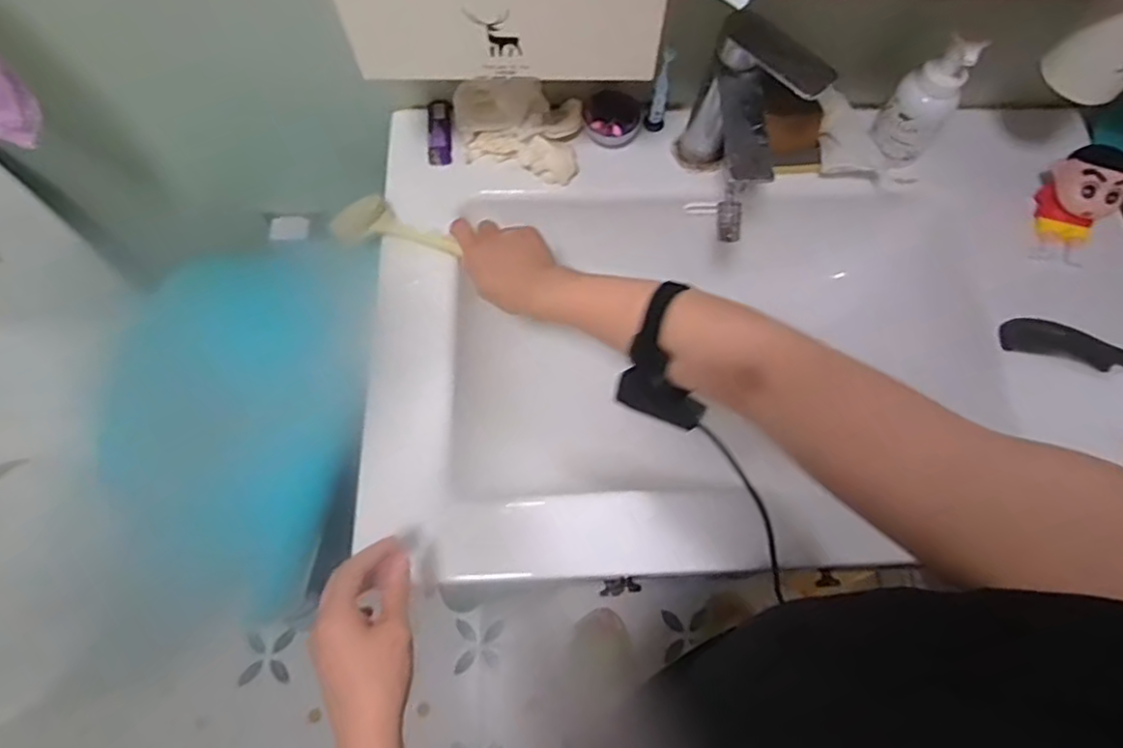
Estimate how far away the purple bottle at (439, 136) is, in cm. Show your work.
Edge pixels: (439, 99), (440, 166)
Real size ≈ 7.3 cm
Size in pixels = √((440 - 439)² + (166 - 99)²) = 67 px
Focal length ≈ 660 px
Distance = focal length × real size / size in pixels = 660 × 7.3 / 67 = 71.9 cm
